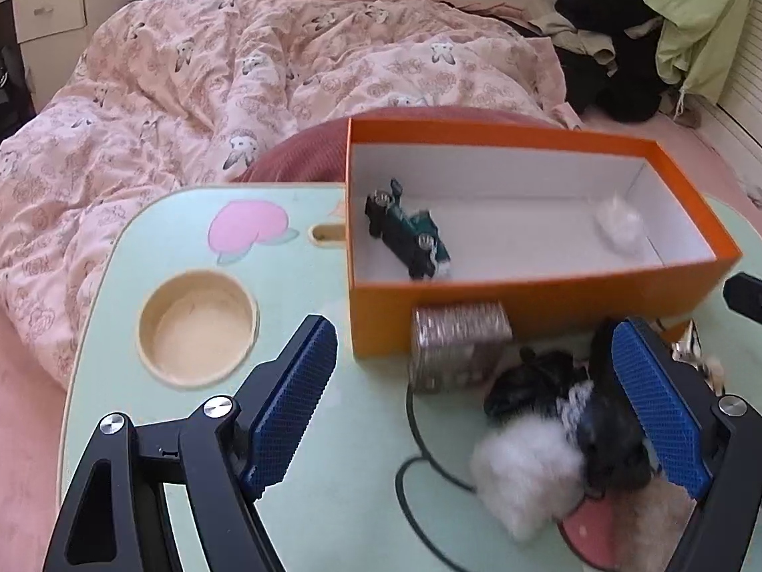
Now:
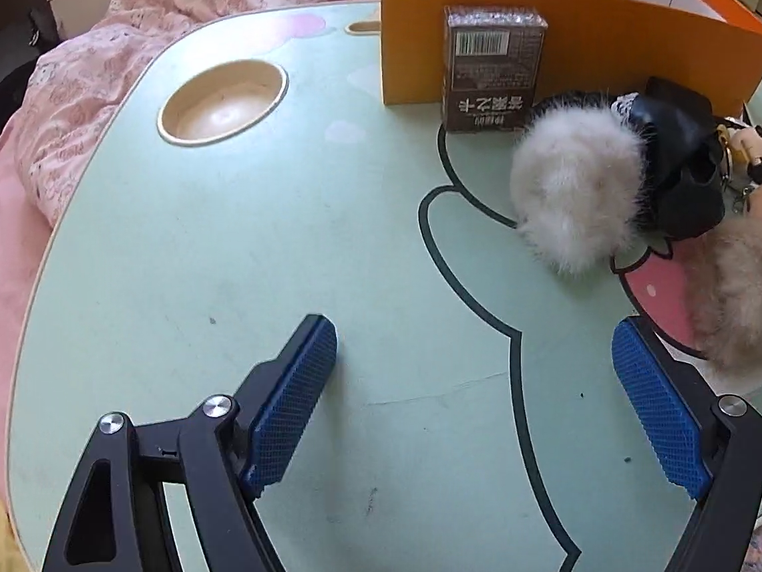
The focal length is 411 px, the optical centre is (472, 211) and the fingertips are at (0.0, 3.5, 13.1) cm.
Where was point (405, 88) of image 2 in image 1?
[374, 346]
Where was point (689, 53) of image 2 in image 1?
[644, 287]
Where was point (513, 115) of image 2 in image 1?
[475, 381]
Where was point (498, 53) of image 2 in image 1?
[463, 356]
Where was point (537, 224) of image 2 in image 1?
[493, 504]
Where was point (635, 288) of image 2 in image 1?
[570, 531]
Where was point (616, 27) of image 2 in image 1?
[577, 297]
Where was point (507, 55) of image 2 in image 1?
[471, 356]
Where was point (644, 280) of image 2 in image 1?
[578, 523]
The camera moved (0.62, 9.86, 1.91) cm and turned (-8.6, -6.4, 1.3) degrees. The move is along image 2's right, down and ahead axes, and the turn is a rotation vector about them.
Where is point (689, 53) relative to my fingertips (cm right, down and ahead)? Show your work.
Same point in image 1: (644, 287)
Lens distortion: too large to triangulate
Depth ≈ 18.9 cm
Right of the camera ≈ 11.8 cm
Down from the camera ≈ -8.6 cm
From the fingertips = (right, down, depth) - fingertips = (11.8, -8.6, 18.9) - (0.0, 3.5, 13.1) = (11.8, -12.1, 5.8) cm
Between the fingers? no
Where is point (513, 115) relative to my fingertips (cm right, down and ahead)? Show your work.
Same point in image 1: (475, 381)
Lens distortion: small
Corrected for the turn = (475, 381) rotated by (8.6, 6.4, -1.3) degrees = (523, 313)
Shift in y = 313 - 115 = 198 px
Pixels from centre = 313 - 211 = 102 px
Depth = (focal length * move down - pixels from centre * move ahead) / shift = (411 * 9.86 - 102 * 1.91) / 198 = (4052.46 - 194.82) / 198 = 3857.64 / 198 = 19.5 cm
Right of the camera ≈ 2.0 cm
Down from the camera ≈ -4.7 cm
From the fingertips = (right, down, depth) - fingertips = (2.0, -4.7, 19.5) - (0.0, 3.5, 13.1) = (2.0, -8.2, 6.4) cm
Between the fingers? no
